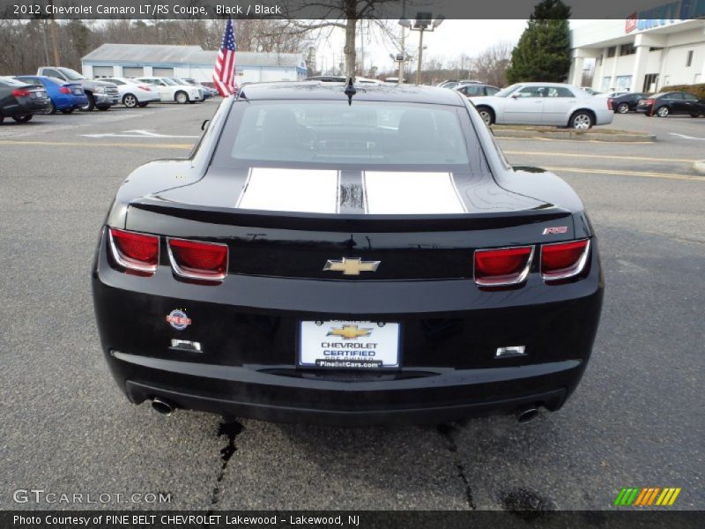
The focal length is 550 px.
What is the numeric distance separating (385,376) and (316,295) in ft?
1.22

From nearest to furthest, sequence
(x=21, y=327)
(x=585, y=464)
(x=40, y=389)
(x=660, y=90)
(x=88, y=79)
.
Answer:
(x=585, y=464)
(x=40, y=389)
(x=21, y=327)
(x=88, y=79)
(x=660, y=90)

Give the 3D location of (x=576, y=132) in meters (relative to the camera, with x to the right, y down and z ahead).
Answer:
(6.47, -3.80, 15.84)

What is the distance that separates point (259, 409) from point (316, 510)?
17.9 inches

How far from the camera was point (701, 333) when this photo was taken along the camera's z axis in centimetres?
352

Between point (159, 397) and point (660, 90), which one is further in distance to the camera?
point (660, 90)

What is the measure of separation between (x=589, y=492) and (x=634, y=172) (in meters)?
9.36

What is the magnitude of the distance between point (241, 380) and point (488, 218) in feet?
3.36

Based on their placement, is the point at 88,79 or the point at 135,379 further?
the point at 88,79

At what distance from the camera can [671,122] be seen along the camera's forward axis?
26.9 meters

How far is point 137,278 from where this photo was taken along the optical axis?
1.96m

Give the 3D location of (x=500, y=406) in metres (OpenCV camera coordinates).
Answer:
(0.53, 0.51, 1.97)

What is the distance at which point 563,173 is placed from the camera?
9539 mm

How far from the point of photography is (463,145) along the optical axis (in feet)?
8.79

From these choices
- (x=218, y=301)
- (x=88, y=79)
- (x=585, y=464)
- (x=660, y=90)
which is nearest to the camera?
(x=218, y=301)

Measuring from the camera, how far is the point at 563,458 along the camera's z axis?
2.31 m

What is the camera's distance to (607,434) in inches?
97.7

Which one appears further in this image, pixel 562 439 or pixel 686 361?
pixel 686 361

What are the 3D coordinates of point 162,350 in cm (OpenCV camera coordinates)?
(-68, 31, 197)

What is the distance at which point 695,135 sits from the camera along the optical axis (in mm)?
19188

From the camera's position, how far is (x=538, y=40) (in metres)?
49.7

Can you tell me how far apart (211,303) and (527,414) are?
48.7 inches

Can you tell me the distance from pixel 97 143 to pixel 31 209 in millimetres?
6828
